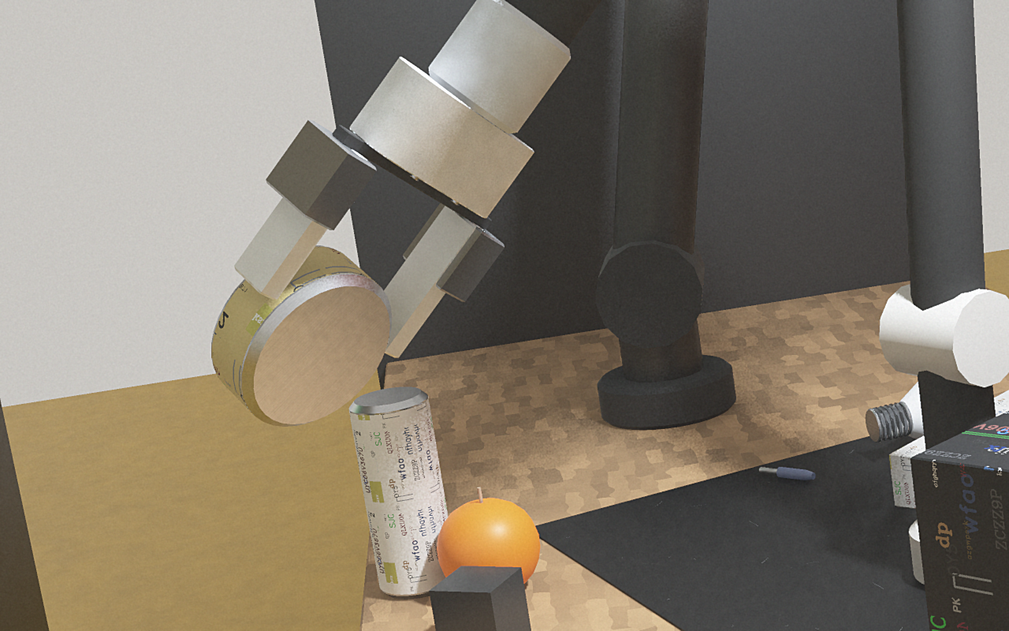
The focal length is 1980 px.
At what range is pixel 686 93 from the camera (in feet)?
5.22

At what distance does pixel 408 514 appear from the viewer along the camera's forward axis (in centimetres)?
130.2

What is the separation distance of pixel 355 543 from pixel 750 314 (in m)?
2.15

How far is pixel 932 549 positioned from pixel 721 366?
730 mm

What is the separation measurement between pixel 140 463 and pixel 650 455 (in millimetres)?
3507

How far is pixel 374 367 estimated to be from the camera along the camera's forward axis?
965 mm

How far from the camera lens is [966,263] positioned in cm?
114.4

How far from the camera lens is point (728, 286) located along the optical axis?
2.02 meters

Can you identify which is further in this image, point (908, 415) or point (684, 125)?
point (684, 125)

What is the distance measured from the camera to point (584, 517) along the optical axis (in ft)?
4.68

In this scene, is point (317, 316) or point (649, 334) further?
point (649, 334)

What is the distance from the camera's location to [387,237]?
200.0 cm

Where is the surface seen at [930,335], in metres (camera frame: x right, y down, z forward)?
(0.246, 0.012, 1.146)

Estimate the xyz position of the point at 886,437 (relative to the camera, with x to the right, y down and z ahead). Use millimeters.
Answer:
(276, 88, 1434)

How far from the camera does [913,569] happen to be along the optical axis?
122.6 cm

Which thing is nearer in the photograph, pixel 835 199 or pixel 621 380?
pixel 621 380

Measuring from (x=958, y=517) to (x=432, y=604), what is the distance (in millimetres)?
391
